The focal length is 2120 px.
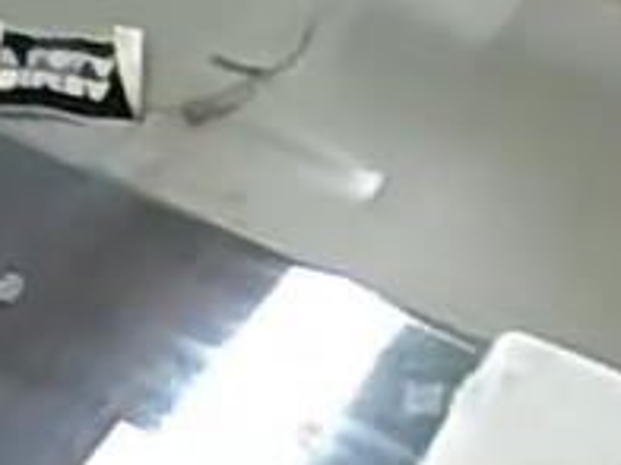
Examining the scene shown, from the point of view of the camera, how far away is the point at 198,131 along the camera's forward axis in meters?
0.583

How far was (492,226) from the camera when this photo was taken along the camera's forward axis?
0.550 metres

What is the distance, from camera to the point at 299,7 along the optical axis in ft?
2.027

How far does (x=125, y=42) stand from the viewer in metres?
0.606

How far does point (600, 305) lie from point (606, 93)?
3.52 inches

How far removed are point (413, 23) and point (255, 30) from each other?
0.150ft

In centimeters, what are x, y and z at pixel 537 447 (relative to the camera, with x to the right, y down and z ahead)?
(2.1, 2.0, 20.0)

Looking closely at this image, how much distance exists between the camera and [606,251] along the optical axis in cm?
54.1

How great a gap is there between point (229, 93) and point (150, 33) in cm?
3.4

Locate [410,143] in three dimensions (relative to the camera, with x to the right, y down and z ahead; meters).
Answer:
(0.027, -0.024, 0.578)

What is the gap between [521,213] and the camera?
556 millimetres

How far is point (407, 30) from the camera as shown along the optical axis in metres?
0.610

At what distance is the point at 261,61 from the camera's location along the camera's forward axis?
0.602 meters

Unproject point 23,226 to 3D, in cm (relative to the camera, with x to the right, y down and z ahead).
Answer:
(-7.4, -0.2, 55.4)

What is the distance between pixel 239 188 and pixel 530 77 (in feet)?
0.304

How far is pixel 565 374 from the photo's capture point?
0.205 metres
